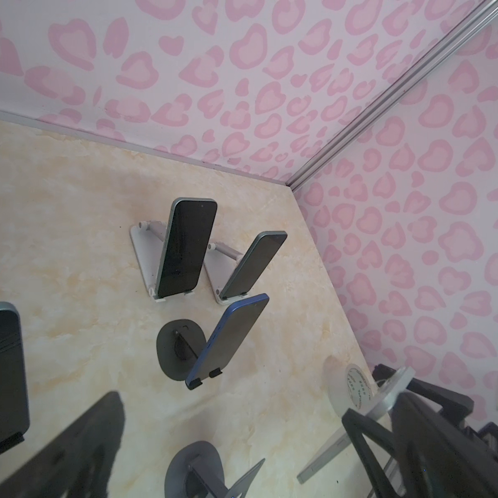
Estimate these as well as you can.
Q: Side of the grey round-based phone stand at (180, 336) with respect to the end effector: left or right?
A: Left.
Q: The blue-edged phone at (241, 315): nearer than 400 mm to the end effector's fingertips? (Y/N)
A: Y.
Q: Along the gripper's pointing direction, how far is the fingertip plane from the grey round-based phone stand at (180, 336) (mm)? No need to be exact.
A: Roughly 252 mm.
